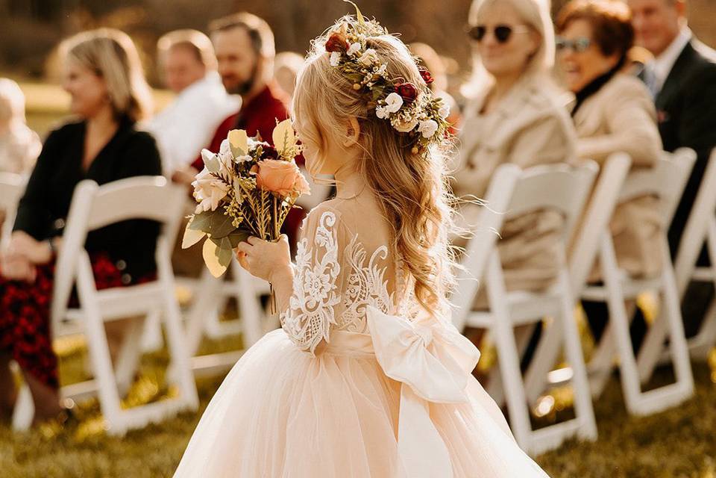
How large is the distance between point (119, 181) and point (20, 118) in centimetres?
447

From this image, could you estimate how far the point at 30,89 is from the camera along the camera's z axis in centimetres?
4503

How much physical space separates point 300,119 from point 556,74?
842 inches

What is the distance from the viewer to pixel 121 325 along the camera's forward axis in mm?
9624

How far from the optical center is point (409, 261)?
4.87 m

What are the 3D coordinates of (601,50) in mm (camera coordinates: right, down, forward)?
(1375, -1064, 9515)

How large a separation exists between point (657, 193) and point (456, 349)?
14.7 feet

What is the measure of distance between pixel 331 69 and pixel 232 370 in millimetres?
1011

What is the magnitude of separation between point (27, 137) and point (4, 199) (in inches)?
126

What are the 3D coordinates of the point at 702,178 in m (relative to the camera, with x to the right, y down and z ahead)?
(2.14, -0.38, 10.43)

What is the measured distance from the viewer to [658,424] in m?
8.46

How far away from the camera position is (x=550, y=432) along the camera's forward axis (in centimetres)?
785

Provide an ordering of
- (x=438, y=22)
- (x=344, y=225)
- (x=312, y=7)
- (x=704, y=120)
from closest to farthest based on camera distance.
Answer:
(x=344, y=225) → (x=704, y=120) → (x=438, y=22) → (x=312, y=7)

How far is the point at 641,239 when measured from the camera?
29.9 feet

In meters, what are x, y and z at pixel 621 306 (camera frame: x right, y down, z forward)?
(1.38, 0.35, 8.81)

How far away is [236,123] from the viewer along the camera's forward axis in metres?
10.8

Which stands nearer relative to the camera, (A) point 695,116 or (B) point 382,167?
(B) point 382,167

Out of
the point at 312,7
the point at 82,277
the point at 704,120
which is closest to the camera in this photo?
the point at 82,277

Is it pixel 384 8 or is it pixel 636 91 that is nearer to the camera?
pixel 636 91

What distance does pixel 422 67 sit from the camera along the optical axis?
16.9 feet

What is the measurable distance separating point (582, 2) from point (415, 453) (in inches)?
228

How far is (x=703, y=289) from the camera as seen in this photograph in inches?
451
